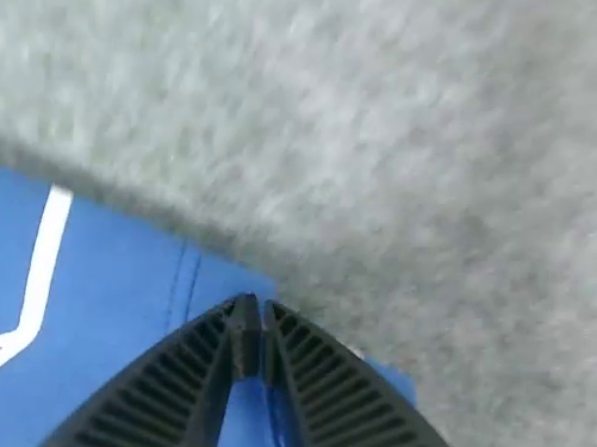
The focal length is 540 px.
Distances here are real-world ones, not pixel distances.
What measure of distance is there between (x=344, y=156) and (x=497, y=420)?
0.313 ft

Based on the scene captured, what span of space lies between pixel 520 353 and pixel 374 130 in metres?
0.083

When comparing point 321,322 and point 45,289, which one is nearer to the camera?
point 45,289

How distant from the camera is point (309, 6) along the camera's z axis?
142mm

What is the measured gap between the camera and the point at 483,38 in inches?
6.03

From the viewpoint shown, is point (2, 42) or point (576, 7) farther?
point (576, 7)

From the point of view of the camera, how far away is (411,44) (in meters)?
0.149

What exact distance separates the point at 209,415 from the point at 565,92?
135 mm

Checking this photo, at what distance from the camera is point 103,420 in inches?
3.38

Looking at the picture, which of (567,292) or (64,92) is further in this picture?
(567,292)

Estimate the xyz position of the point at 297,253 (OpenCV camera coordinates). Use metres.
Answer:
(0.000, 0.008, 0.150)

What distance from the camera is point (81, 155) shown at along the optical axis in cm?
13.6

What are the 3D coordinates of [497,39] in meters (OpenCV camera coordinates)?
(0.057, -0.052, 0.154)

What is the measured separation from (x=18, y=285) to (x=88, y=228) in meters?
0.021

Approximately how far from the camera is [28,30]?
0.425 ft

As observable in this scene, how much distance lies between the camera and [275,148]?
0.476 feet

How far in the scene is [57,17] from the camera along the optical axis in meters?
0.131
